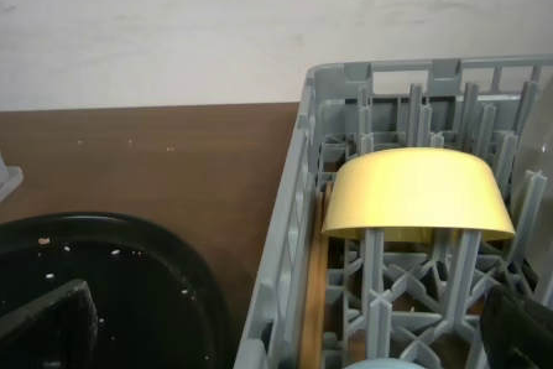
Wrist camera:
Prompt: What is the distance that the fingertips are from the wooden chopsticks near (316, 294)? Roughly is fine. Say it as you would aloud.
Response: twenty-one centimetres

